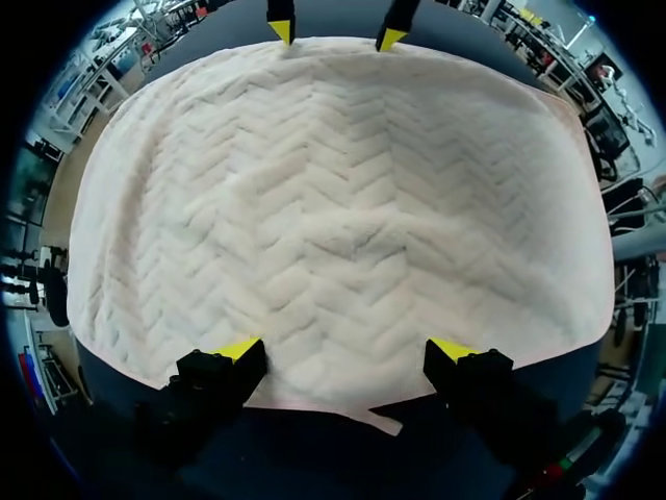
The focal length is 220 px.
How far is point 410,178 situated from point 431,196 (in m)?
0.016

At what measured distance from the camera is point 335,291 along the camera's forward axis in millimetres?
108

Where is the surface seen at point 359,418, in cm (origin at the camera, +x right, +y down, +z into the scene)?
(1.0, 8.9, 9.9)

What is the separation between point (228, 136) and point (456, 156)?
155mm

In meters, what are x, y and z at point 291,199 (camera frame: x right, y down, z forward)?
(-0.027, -0.032, 0.114)

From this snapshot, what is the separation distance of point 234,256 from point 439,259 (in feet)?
0.363

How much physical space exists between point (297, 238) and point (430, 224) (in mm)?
73

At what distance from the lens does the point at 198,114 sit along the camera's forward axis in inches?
4.81

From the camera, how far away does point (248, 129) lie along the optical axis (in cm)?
12.0

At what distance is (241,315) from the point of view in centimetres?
10.4

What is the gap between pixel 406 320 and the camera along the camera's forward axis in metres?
0.108

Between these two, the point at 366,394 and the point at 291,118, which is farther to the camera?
the point at 291,118

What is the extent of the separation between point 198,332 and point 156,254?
0.059m

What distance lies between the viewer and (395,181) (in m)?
0.118

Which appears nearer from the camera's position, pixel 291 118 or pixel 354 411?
pixel 354 411

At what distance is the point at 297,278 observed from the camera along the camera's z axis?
0.108 meters

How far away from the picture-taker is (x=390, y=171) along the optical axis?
11.9cm

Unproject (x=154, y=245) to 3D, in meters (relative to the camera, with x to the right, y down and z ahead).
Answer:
(-0.124, -0.009, 0.107)

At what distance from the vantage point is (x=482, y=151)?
12.6cm

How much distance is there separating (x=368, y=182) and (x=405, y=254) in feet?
0.145
